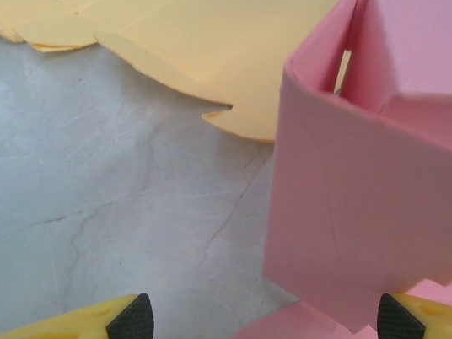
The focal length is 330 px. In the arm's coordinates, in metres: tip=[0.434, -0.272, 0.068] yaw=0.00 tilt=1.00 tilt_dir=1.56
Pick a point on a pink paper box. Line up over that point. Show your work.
Pink paper box: pixel (379, 209)
Going straight down, the gripper lands at: (262, 335)
Error right in the picture: about 0.024 m
Error up in the picture: about 0.015 m
Picture right, in the arm's axes = (cos(yaw), sin(yaw)) = (cos(0.00), sin(0.00)) = (1.000, 0.000)
Picture up, in the arm's axes = (-sin(yaw), cos(yaw)) = (0.000, 1.000)
Move = error right * picture right + error up * picture up = 0.024 * (1.000, 0.000) + 0.015 * (0.000, 1.000) = (0.024, 0.015) m
Target = tip + move = (0.434, -0.272) + (0.024, 0.015) = (0.458, -0.257) m
Distance to move = sqrt(0.024^2 + 0.015^2) = 0.028 m
Lined up already (within 0.02 m)? 0.028 >= 0.02, so no
